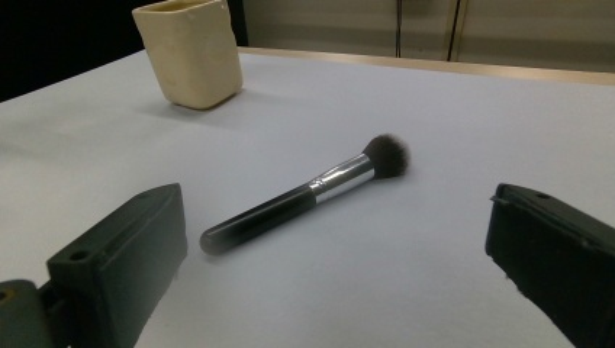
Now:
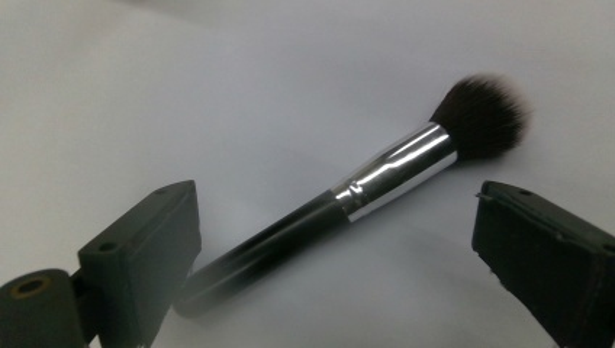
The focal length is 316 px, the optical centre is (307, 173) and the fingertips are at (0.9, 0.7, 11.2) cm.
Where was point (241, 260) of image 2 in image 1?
[244, 220]
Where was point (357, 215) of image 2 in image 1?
[320, 198]
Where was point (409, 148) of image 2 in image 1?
[350, 163]
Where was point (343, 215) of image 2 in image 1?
[313, 197]
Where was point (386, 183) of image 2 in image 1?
[337, 181]
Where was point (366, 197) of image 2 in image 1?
[327, 188]
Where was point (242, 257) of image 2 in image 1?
[246, 218]
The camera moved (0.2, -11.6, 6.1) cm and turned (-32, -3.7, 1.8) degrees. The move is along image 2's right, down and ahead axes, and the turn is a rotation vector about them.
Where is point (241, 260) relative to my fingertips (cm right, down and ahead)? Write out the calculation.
In image 1: (244, 220)
Lens distortion: small
Corrected for the turn = (244, 220) rotated by (32, 3.7, -1.8) degrees = (260, 38)
Shift in y = 38 - 260 = -222 px
Pixels from centre = 38 - 173 = -135 px
Depth = (focal length * move down - pixels from centre * move ahead) / shift = (316 * (-11.6) - (-135) * 6.1) / (-222) = (-3665.6 - (-823.5)) / (-222) = -2842.1 / (-222) = 12.8 cm
Right of the camera = (x - centre x) * depth / focal length = (241 - 307) * 12.8 / 316 = -2.7 cm
Down from the camera = (y - centre y) * depth / focal length = (260 - 173) * 12.8 / 316 = 3.5 cm
From the fingertips = (right, down, depth) - fingertips = (-2.7, 3.5, 12.8) - (0.9, 0.7, 11.2) = (-3.6, 2.8, 1.6) cm
Between the fingers? no
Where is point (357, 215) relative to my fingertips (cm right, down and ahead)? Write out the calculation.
In image 1: (320, 198)
Lens distortion: small
Corrected for the turn = (320, 198) rotated by (32, 3.7, -1.8) degrees = (342, 7)
Shift in y = 7 - 215 = -208 px
Pixels from centre = 7 - 173 = -166 px
Depth = (focal length * move down - pixels from centre * move ahead) / shift = (316 * (-11.6) - (-166) * 6.1) / (-208) = (-3665.6 - (-1012.6)) / (-208) = -2653 / (-208) = 12.8 cm
Right of the camera = (x - centre x) * depth / focal length = (357 - 307) * 12.8 / 316 = 2.0 cm
Down from the camera = (y - centre y) * depth / focal length = (215 - 173) * 12.8 / 316 = 1.7 cm
From the fingertips = (right, down, depth) - fingertips = (2.0, 1.7, 12.8) - (0.9, 0.7, 11.2) = (1.1, 1.0, 1.6) cm
Between the fingers? maybe
